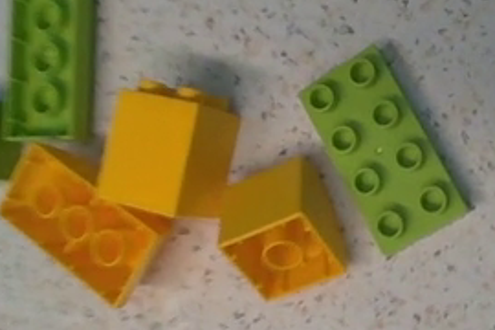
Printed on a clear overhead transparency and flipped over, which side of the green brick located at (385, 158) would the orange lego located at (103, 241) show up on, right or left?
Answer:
right
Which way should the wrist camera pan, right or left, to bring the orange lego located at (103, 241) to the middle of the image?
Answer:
left
